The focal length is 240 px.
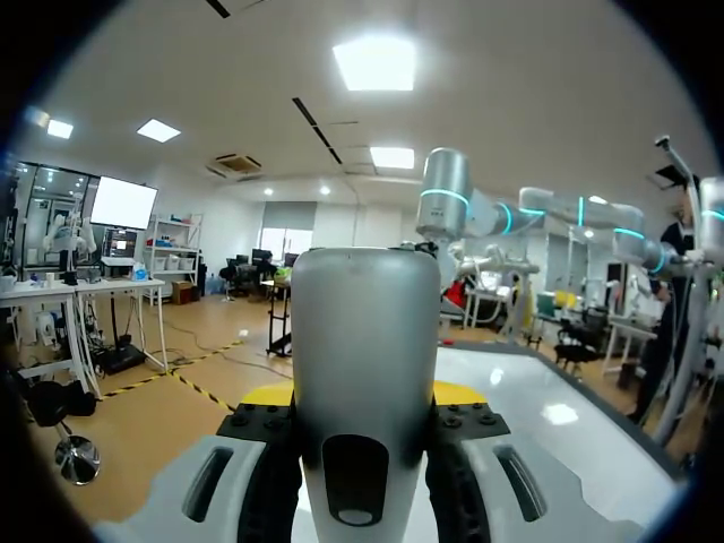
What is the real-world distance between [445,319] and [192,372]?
2078 millimetres

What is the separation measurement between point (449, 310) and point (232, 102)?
296.9 centimetres

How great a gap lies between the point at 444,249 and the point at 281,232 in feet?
17.88

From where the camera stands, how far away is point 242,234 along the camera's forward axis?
522.8 centimetres

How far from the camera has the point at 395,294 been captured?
7.0 cm

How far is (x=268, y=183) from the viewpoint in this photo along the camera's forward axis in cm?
431.1

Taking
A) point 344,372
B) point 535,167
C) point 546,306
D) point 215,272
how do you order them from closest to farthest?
point 344,372 < point 546,306 < point 535,167 < point 215,272

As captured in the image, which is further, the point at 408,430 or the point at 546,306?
the point at 546,306

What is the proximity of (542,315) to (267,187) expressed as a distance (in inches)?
205.61

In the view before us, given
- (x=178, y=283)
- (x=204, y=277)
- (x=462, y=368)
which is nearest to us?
(x=462, y=368)

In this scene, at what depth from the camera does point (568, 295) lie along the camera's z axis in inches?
137.16

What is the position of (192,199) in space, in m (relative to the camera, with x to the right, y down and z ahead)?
(-3.540, -1.624, 3.709)

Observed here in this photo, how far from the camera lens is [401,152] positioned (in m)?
2.95

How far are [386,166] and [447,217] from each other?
140.96 inches

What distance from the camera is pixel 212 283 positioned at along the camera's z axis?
178.85 inches

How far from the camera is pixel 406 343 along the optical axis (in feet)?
0.24

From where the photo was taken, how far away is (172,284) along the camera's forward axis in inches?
128.73

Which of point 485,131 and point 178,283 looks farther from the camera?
point 178,283

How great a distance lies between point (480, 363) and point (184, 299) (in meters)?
4.56

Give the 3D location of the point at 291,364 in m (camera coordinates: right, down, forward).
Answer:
(-0.742, 0.829, 2.148)

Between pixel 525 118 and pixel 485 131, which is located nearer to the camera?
pixel 525 118

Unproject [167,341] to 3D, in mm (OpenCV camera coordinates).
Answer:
(-2164, 666, 1864)

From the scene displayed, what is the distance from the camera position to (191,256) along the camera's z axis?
3892 millimetres
